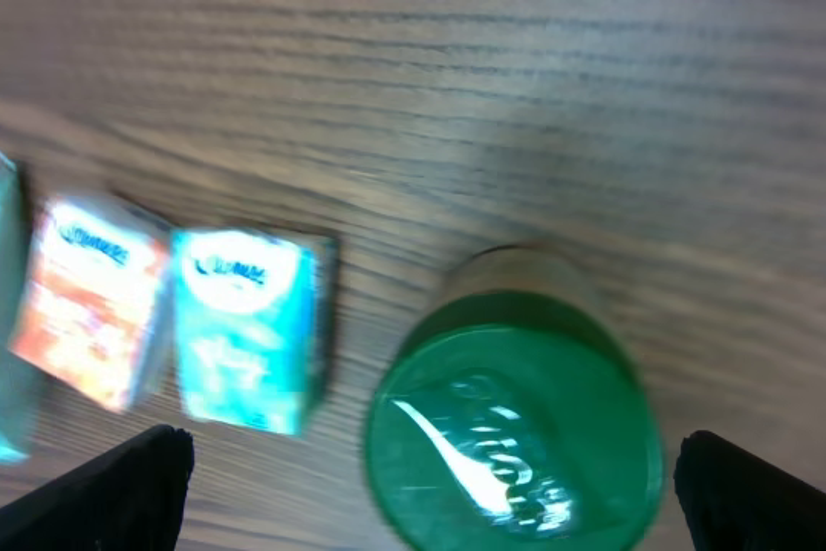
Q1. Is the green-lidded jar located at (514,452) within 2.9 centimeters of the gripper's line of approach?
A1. Yes.

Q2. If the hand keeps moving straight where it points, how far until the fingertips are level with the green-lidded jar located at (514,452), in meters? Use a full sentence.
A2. The gripper's remaining advance to be level with the green-lidded jar located at (514,452) is 0.008 meters.

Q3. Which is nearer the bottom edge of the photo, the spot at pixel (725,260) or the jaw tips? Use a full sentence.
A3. The jaw tips are nearer the bottom of the photo than the spot at pixel (725,260).

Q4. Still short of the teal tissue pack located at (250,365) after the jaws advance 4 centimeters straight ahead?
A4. Yes.

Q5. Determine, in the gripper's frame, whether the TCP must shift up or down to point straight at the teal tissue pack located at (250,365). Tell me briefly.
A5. You'd move down.

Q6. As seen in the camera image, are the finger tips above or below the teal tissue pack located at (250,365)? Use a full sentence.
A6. The finger tips appear below the teal tissue pack located at (250,365) in the camera image.

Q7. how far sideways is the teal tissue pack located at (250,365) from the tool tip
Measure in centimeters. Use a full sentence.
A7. The TCP must translate sideways to align with the teal tissue pack located at (250,365), by 7.0 centimeters to the left.

